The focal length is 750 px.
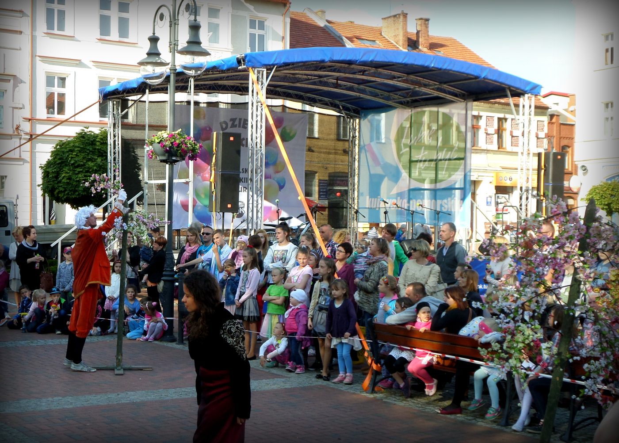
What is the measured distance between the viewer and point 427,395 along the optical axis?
845 cm

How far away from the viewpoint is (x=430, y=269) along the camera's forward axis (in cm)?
990

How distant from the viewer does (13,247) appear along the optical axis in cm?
1638

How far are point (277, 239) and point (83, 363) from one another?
366 cm

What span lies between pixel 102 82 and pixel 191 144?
955 inches

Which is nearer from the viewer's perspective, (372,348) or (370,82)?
(372,348)

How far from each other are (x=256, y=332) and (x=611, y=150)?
6.13 m

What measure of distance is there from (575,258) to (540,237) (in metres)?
0.26

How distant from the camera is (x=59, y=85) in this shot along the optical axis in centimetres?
3547

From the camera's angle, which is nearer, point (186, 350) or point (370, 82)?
point (186, 350)

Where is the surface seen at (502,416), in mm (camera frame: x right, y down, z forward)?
(1905, 1918, 7395)

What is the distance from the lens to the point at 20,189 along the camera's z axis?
2756 centimetres

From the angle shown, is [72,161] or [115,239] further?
[72,161]

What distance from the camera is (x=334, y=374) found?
9719 mm

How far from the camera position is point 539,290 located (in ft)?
16.8

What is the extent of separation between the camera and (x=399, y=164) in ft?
74.3

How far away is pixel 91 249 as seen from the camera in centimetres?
939

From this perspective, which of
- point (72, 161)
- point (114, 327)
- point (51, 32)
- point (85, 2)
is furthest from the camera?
point (72, 161)

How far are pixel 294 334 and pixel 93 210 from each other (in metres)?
3.02

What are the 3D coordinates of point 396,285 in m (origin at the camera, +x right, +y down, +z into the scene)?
(1.11, 0.82, 9.55)

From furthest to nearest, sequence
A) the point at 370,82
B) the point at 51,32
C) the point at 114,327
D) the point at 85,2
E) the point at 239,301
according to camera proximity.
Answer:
the point at 370,82
the point at 51,32
the point at 114,327
the point at 239,301
the point at 85,2

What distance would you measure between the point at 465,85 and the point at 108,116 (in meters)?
10.3

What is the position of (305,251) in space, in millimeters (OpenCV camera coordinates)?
(-58, 419, 10398)
